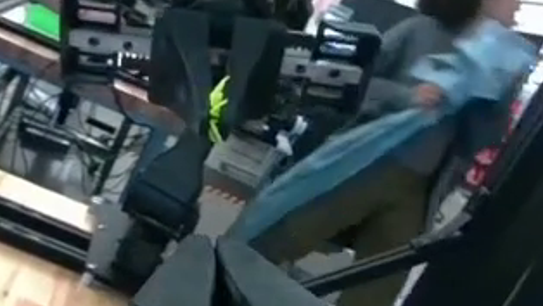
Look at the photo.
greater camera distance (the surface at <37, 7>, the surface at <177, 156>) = the surface at <37, 7>
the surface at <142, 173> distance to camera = 0.65 metres
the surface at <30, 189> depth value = 0.76 metres
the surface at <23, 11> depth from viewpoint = 1.88 metres
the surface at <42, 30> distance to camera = 1.78 metres
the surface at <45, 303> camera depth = 0.57 metres
